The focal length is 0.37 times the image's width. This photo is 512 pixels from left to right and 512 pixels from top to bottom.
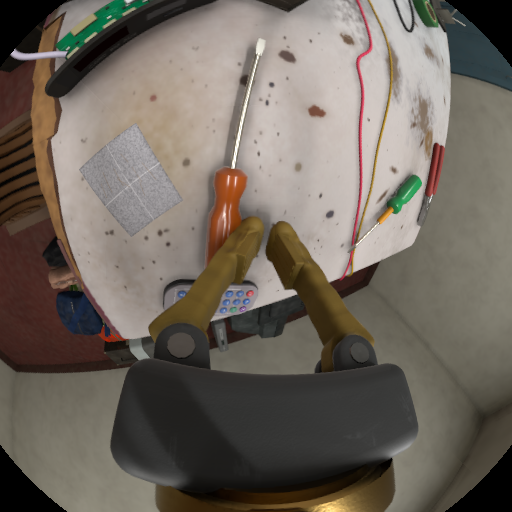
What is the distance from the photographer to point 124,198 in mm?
90

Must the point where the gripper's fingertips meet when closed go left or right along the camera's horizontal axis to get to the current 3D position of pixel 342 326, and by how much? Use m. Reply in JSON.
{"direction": "right", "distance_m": 0.031}

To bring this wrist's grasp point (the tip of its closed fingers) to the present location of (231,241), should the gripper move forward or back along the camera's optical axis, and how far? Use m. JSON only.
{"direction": "back", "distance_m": 0.029}

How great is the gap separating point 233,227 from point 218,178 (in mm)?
31

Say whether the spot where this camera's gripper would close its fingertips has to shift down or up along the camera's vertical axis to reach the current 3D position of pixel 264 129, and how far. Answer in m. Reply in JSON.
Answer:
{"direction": "up", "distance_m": 0.065}

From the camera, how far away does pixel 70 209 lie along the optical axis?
7.5 centimetres

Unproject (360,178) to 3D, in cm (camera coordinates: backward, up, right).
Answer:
(-15.6, 7.5, 10.1)

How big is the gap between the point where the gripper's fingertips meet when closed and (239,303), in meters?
0.07

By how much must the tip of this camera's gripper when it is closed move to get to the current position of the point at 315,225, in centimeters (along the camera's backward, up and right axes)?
(-3.4, 1.4, 4.9)

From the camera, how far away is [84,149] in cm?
6.3

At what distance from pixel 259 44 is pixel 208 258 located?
139 mm

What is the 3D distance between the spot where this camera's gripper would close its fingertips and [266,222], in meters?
0.01

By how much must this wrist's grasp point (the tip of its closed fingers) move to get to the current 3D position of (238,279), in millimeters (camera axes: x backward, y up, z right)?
(29, -27, -16)

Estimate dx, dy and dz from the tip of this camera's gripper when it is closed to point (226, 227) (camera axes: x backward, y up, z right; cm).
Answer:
(2.5, 0.2, -2.3)

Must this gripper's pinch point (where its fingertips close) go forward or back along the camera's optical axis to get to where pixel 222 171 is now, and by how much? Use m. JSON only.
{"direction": "back", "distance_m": 0.039}

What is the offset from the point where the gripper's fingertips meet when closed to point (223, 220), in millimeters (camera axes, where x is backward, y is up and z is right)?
(26, 6, -25)

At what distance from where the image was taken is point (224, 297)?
162 mm

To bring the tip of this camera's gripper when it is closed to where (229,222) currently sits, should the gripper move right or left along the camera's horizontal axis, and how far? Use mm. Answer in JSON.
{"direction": "left", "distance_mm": 21}

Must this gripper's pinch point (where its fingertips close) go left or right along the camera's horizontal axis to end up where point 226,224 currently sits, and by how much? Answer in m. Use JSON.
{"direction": "left", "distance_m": 0.023}
